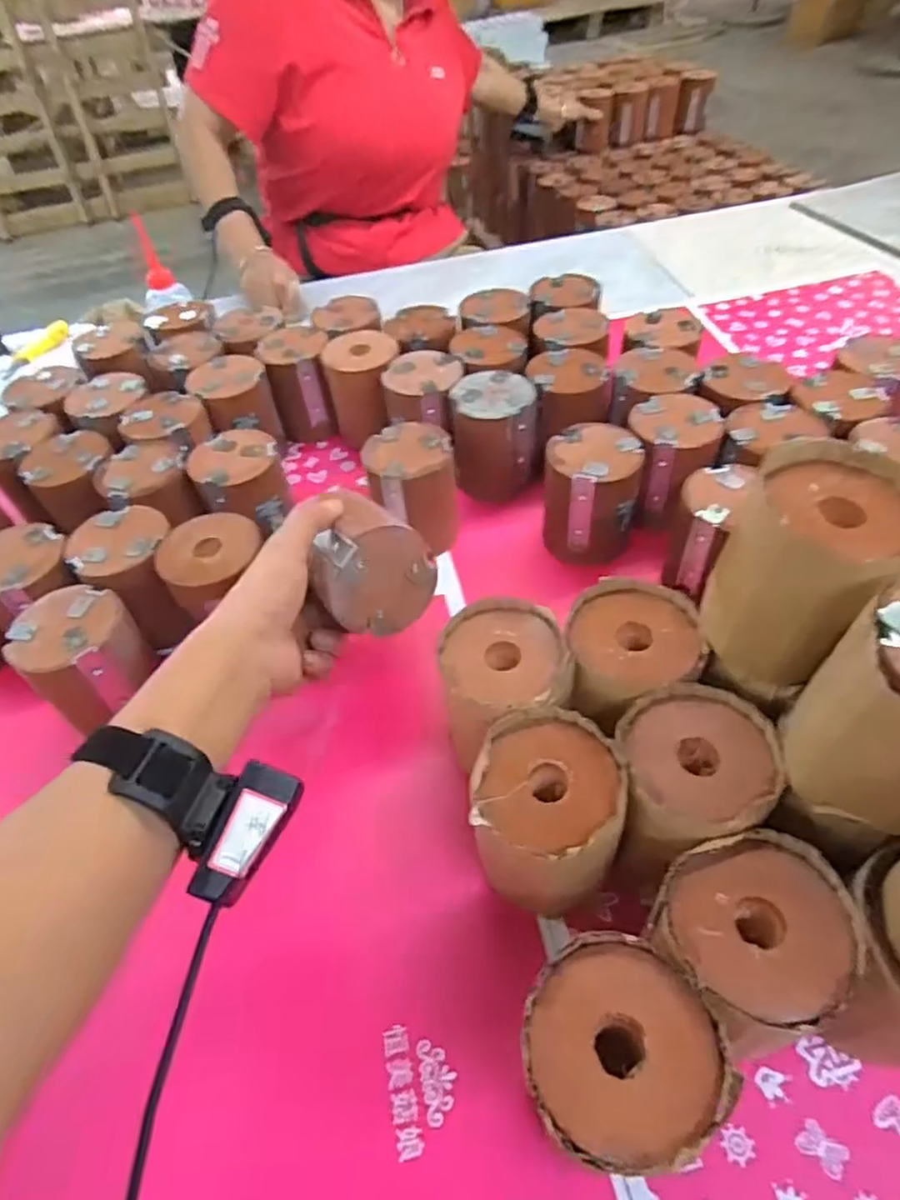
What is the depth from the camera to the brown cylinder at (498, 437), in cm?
63.9
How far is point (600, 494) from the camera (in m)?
0.535
